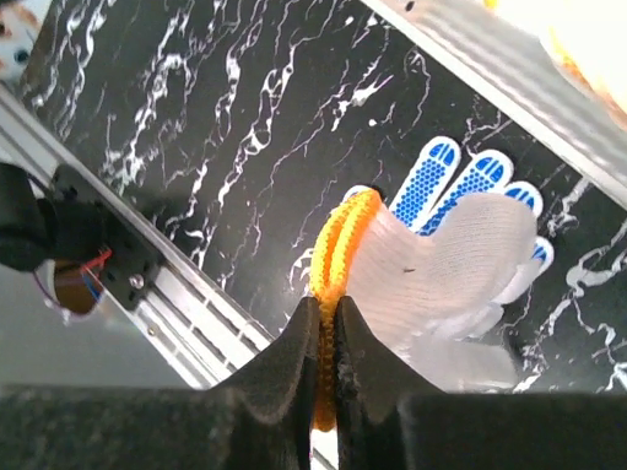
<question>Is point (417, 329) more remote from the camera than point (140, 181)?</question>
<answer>no</answer>
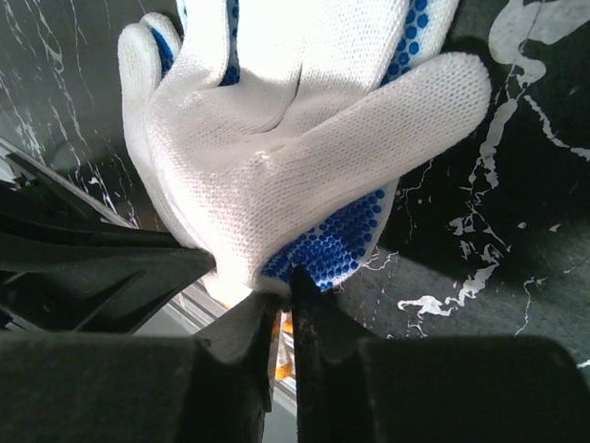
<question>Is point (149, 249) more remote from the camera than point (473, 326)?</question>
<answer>yes</answer>
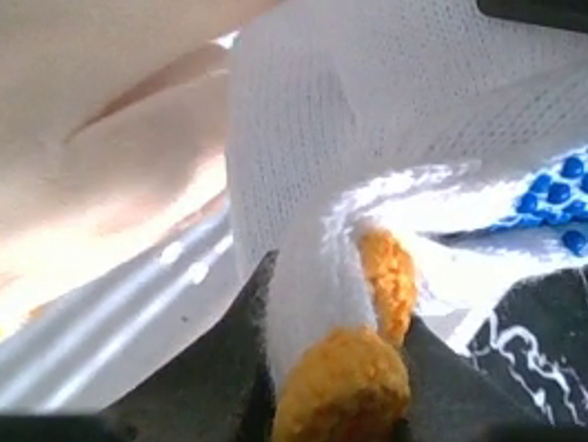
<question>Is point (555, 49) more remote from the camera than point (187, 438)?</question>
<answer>yes</answer>
